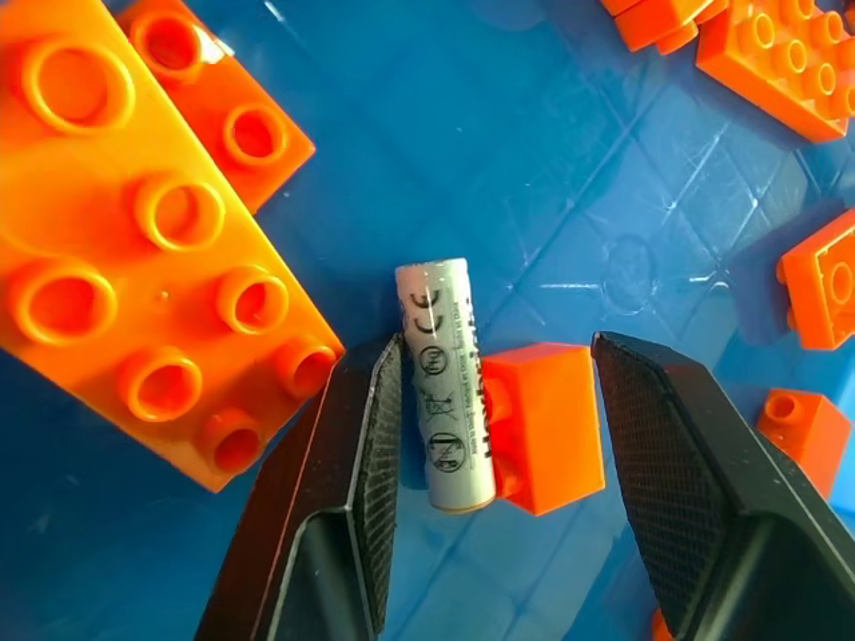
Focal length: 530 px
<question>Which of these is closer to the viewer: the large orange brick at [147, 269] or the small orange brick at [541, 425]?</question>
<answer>The large orange brick</answer>
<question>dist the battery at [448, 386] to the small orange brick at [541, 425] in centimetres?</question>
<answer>2.0 centimeters</answer>
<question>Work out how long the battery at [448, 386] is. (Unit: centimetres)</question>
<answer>4.7 centimeters</answer>
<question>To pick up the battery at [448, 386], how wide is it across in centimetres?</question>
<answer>1.2 centimeters</answer>
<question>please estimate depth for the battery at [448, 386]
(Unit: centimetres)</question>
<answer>9.6 centimeters</answer>
